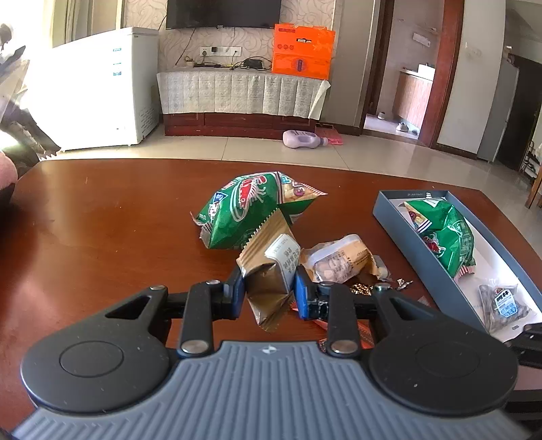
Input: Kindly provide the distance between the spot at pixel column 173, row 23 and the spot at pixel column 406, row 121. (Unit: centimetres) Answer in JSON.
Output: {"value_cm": 307}
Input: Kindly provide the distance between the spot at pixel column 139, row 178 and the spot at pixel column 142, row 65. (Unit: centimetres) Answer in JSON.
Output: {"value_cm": 160}
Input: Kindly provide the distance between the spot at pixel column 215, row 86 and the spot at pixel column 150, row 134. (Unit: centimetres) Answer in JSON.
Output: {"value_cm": 68}
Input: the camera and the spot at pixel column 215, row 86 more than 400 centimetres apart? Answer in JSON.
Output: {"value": false}
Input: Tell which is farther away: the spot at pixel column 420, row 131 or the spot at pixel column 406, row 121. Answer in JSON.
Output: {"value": "spot at pixel column 406, row 121"}
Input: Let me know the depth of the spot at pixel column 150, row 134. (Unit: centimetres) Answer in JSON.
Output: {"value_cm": 183}
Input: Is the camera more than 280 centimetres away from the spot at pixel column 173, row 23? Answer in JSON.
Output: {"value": false}
